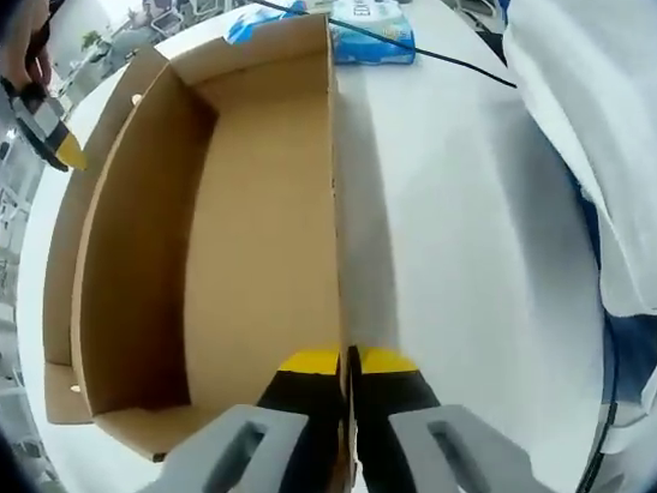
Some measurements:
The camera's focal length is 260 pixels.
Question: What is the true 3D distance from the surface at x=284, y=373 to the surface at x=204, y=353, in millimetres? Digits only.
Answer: 114

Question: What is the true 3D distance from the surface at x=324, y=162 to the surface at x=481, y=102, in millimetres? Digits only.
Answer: 186

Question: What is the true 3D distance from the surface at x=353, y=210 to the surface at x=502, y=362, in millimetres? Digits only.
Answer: 162

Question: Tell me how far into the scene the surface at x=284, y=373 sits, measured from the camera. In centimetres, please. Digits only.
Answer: 8.7

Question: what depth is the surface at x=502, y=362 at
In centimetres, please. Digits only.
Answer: 13.7

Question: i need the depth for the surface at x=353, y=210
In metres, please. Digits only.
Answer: 0.185

